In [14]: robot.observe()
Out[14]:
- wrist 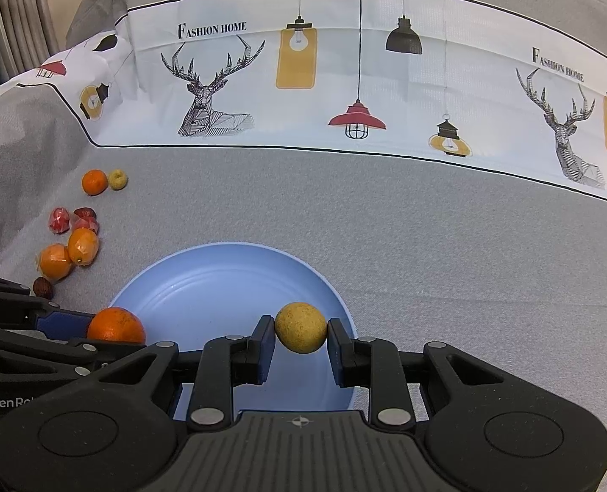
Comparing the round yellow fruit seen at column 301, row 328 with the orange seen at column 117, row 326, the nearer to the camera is the round yellow fruit.
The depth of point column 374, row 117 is 16.9 inches.
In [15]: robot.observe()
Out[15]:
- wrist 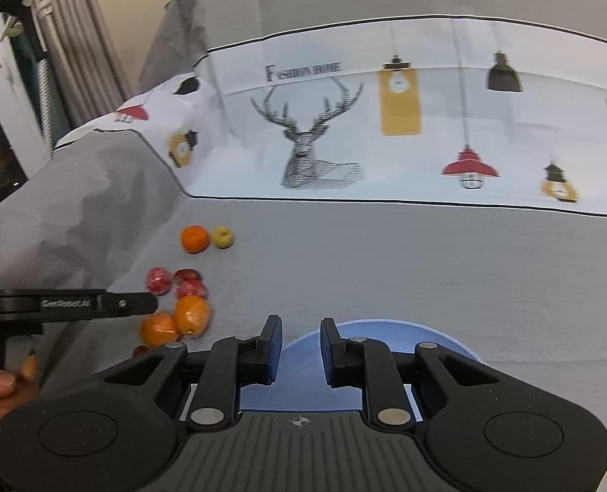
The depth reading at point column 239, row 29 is 18.2 inches.
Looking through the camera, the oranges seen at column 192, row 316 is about 11.0 inches away.
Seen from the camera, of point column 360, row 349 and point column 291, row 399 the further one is point column 291, row 399.
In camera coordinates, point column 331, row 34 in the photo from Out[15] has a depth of 16.9 inches.
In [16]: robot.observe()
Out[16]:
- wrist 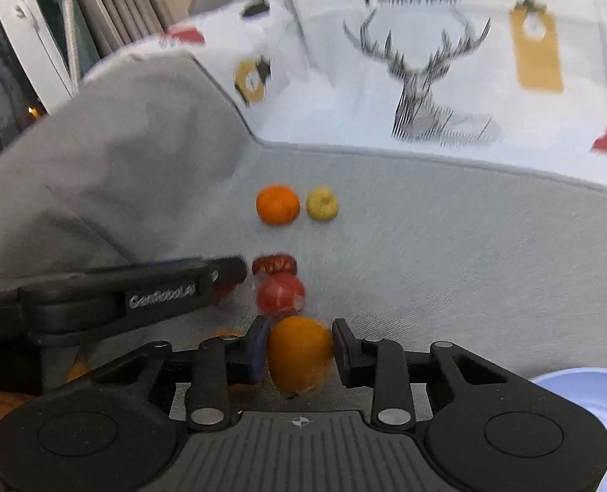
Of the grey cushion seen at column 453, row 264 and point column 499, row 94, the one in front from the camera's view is the grey cushion seen at column 453, row 264.
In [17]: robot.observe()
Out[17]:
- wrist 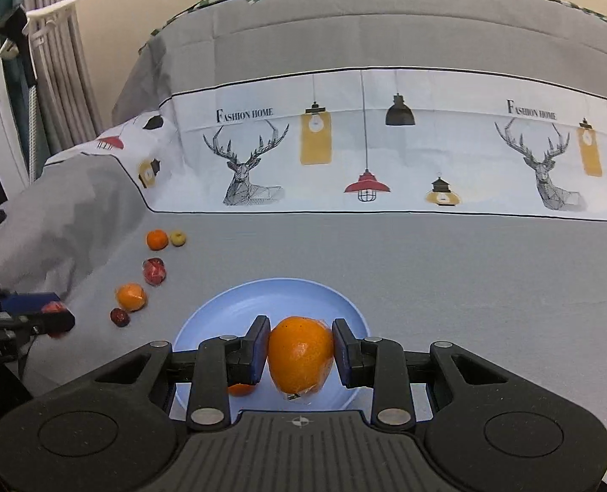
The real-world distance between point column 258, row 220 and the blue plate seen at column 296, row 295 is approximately 8.3 inches.
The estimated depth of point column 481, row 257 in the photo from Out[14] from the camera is 10.9 inches.
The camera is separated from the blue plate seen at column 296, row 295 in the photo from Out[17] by 14.3 inches.
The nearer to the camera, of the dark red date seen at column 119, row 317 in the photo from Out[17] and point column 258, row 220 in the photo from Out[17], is the dark red date seen at column 119, row 317 in the photo from Out[17].
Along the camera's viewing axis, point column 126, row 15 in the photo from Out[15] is 25.9 inches out.
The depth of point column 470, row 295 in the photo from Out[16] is 7.3 inches.
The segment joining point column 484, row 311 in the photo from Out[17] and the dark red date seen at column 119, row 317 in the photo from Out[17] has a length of 17.6 inches.
